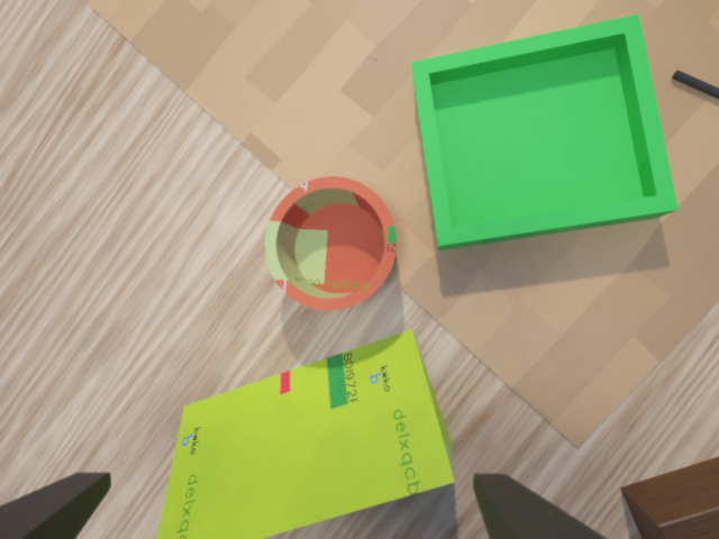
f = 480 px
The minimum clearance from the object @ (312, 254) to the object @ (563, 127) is 0.015 m.
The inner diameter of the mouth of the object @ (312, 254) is 0.042 m.
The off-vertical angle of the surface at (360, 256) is 90 deg.
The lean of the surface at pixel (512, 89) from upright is 90 deg.
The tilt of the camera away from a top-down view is 10 deg.
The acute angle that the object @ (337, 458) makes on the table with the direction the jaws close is 19 deg.
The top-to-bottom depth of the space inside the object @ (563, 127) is 0.011 m.
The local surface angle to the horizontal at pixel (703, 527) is 0 deg.
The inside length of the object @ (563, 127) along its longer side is 0.071 m.
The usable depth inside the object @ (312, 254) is 0.017 m.
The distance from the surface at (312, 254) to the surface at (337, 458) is 0.080 m.
